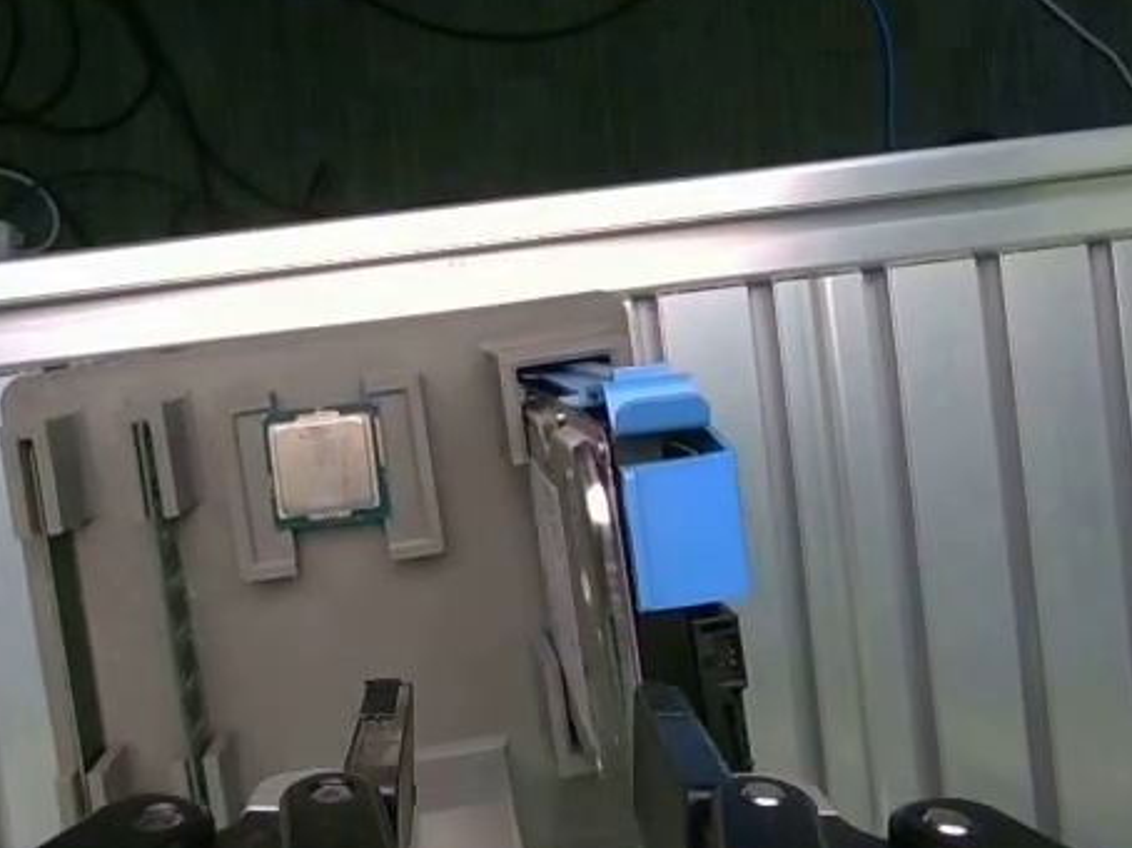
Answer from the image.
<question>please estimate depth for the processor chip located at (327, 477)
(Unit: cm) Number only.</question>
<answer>31.1</answer>
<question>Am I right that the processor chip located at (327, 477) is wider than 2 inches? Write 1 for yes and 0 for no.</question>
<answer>0</answer>
